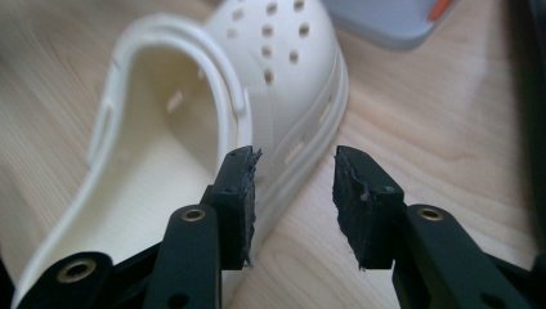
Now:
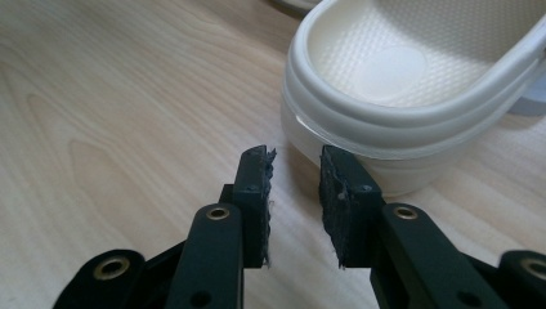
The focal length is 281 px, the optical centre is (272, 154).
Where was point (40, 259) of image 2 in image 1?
[80, 147]
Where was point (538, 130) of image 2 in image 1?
[405, 59]
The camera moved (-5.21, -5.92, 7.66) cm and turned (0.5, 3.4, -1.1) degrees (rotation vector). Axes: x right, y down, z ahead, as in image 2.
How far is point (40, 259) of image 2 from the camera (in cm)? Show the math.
Match in image 1: (80, 147)
Lens distortion: small
With the camera's turn undone = (80, 147) rotated by (-0.5, -3.4, 1.1) degrees = (55, 145)
Disparity in y = 145 − 259 = -114 px
Pixels from centre = 145 − 154 = -9 px
Depth = (focal length × move down − pixels from centre × move ahead) ÷ disparity = (281 × (-5.92) − (-9) × 7.66) ÷ (-114) = (-1663.52 − (-68.94)) ÷ (-114) = -1594.58 ÷ (-114) = 14.0 cm
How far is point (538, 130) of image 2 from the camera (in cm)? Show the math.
Match in image 1: (405, 59)
Lens distortion: small
With the camera's turn undone = (405, 59) rotated by (-0.5, -3.4, 1.1) degrees = (386, 66)
Disparity in x = 386 − 538 = -152 px
Pixels from centre = 386 − 272 = 114 px
Depth = (focal length × move right − pixels from centre × move ahead) ÷ disparity = (281 × (-5.21) − 114 × 7.66) ÷ (-152) = (-1464.01 − 873.24) ÷ (-152) = -2337.25 ÷ (-152) = 15.4 cm
